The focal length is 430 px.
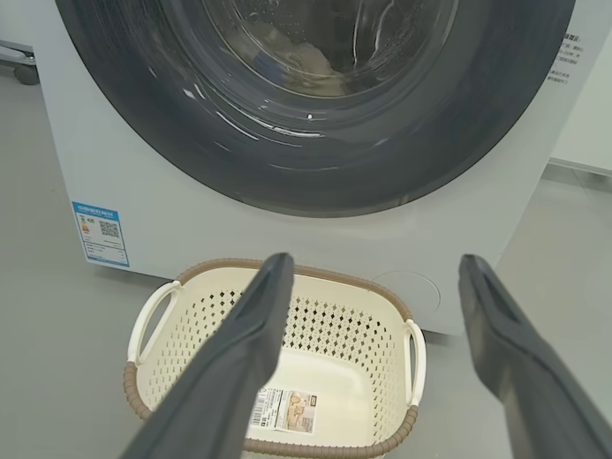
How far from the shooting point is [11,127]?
0.972 m

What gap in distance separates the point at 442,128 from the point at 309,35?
0.171 m

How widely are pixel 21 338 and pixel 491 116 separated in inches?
24.57

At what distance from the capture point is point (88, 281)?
0.682 meters

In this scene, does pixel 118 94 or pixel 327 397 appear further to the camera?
pixel 327 397

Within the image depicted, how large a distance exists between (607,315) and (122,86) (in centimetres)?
83.1

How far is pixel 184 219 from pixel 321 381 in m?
0.275

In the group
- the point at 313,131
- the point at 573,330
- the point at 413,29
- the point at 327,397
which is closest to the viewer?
the point at 413,29

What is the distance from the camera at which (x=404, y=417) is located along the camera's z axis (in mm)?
407

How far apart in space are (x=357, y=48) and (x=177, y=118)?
0.652 ft

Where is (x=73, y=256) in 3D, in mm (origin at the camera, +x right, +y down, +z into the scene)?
(-350, 40, 717)

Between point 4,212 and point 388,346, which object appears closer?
point 388,346

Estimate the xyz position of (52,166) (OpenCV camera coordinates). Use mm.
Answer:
(-476, -122, 883)

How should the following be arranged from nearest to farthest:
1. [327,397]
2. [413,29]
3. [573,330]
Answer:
[413,29], [327,397], [573,330]

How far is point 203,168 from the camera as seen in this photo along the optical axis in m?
0.483

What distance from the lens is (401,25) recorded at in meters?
0.392

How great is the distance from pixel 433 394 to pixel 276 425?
0.698 feet

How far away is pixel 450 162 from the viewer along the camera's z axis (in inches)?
16.22

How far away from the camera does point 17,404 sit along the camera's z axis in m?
0.537

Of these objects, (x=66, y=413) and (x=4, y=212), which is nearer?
(x=66, y=413)

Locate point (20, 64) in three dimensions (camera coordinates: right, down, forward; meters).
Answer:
(-0.679, -0.397, 1.102)

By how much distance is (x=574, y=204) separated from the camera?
0.997 metres

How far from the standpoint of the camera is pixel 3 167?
34.23 inches
